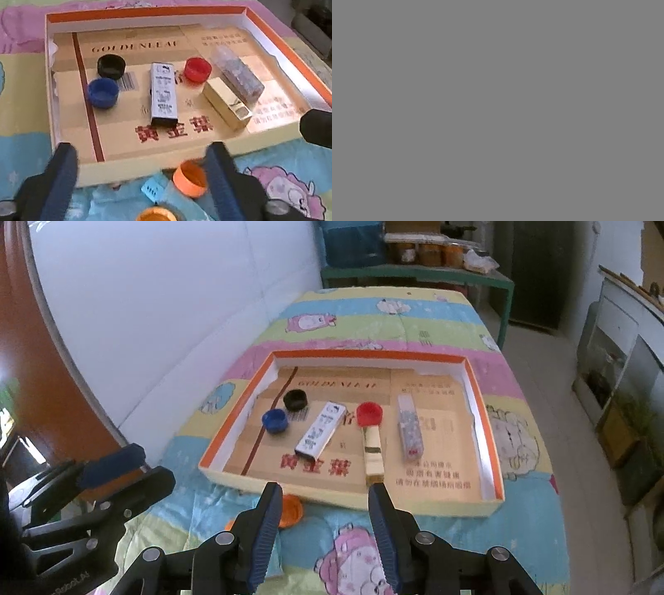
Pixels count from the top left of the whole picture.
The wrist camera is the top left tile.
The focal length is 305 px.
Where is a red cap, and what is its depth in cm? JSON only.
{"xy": [197, 70], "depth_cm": 34.6}
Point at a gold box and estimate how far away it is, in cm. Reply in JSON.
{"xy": [229, 103], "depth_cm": 29.3}
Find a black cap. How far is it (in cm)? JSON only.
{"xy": [111, 66], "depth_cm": 32.4}
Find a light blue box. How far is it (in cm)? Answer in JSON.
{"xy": [187, 212], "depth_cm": 20.8}
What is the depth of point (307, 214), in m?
0.216
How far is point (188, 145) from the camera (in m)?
0.271
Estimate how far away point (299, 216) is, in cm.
6.9
